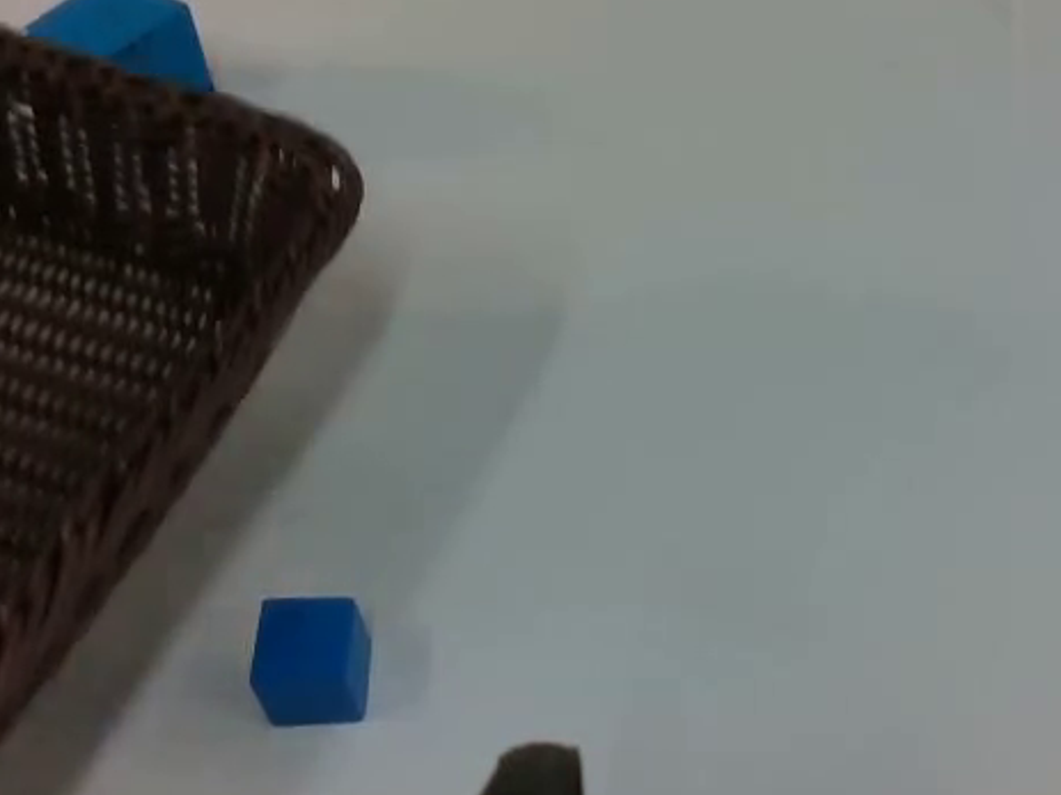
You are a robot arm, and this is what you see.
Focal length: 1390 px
Prompt: If the basket located at 122,232 were dragged vertically to the bottom of the photo, would the bottom-right quarter contain it?
A. no
B. yes
Response: A

Prompt: Splitting the image down the middle, would the left piece hold less or more of the basket located at 122,232 than the right piece?
A. more
B. less
Response: A

